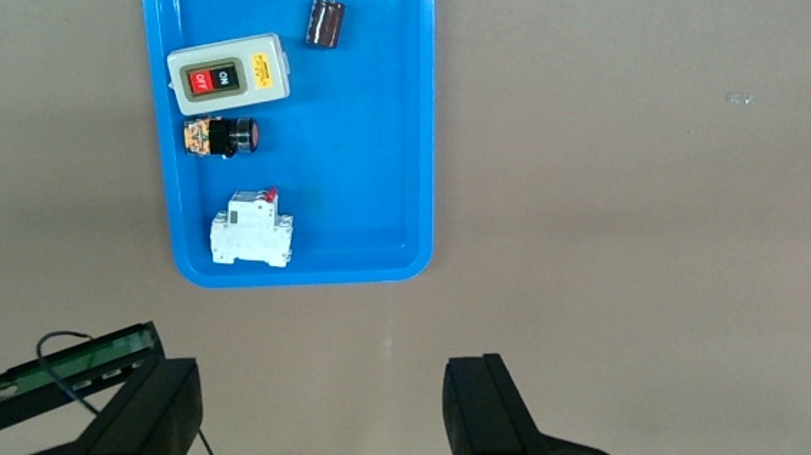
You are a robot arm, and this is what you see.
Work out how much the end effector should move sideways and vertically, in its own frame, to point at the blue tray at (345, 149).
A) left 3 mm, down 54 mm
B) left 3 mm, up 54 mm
B

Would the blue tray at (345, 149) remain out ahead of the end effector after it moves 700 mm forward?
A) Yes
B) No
B

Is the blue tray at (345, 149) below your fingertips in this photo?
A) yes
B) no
B

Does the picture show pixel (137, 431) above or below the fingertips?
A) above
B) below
B

